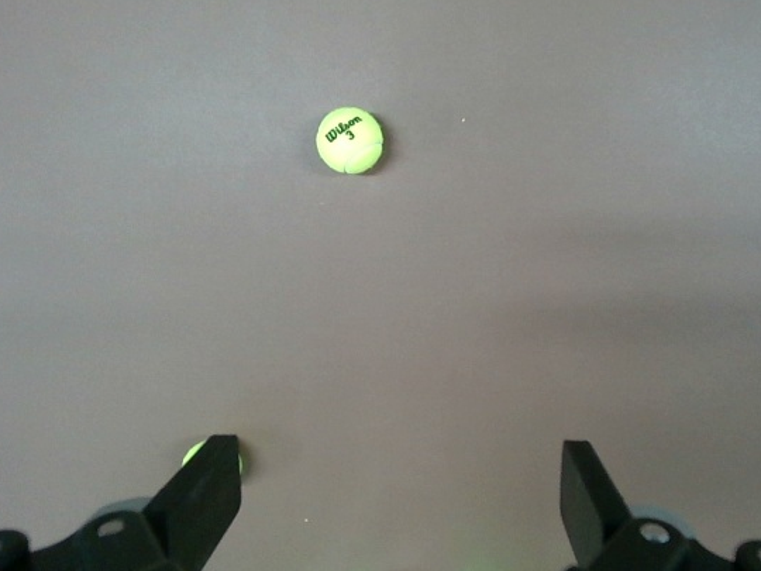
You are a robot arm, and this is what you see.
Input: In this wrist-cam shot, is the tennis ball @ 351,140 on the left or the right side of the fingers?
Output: left
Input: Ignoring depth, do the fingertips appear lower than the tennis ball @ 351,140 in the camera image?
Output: yes
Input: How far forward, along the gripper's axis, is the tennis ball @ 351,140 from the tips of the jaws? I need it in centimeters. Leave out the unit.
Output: 41.4
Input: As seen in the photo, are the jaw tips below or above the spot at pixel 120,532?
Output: above
